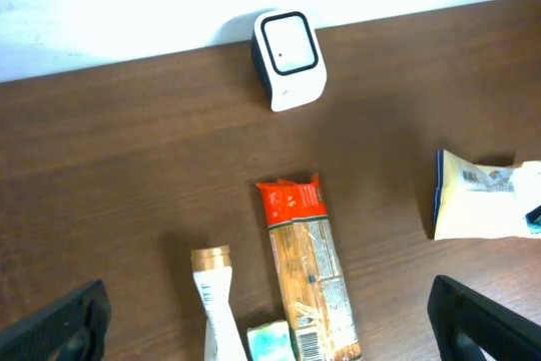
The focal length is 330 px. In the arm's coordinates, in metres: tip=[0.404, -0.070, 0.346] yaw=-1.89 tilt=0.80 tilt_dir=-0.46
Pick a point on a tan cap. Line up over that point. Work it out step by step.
Tan cap: pixel (208, 259)
Where the gripper would land: (232, 293)
Offset right in the image ~ -0.032 m
Offset up in the image ~ 0.038 m
Image right, in the arm's axes = (cos(yaw), sin(yaw)) = (cos(-1.89), sin(-1.89)) = (-0.314, -0.949)
Image up, in the arm's axes = (-sin(yaw), cos(yaw)) = (0.949, -0.314)
Move = offset right * image right + offset up * image up = -0.032 * (-0.314, -0.949) + 0.038 * (0.949, -0.314) = (0.046, 0.018) m
Target = tip + move = (0.404, -0.070) + (0.046, 0.018) = (0.450, -0.052) m
Length of the move = sqrt(0.046**2 + 0.018**2) = 0.049 m
Lined up to begin with (within 0.02 m)? 0.049 >= 0.02, so no
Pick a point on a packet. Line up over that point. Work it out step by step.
Packet: pixel (307, 262)
Where the gripper would land: (232, 293)
Offset right in the image ~ 0.093 m
Offset up in the image ~ 0.038 m
Image right, in the arm's axes = (cos(yaw), sin(yaw)) = (cos(-1.89), sin(-1.89)) = (-0.314, -0.949)
Image up, in the arm's axes = (-sin(yaw), cos(yaw)) = (0.949, -0.314)
Move = offset right * image right + offset up * image up = 0.093 * (-0.314, -0.949) + 0.038 * (0.949, -0.314) = (0.007, -0.100) m
Target = tip + move = (0.404, -0.070) + (0.007, -0.100) = (0.411, -0.170) m
Length of the move = sqrt(0.007**2 + (-0.100)**2) = 0.100 m
Lined up to begin with (within 0.02 m)? 0.100 >= 0.02, so no
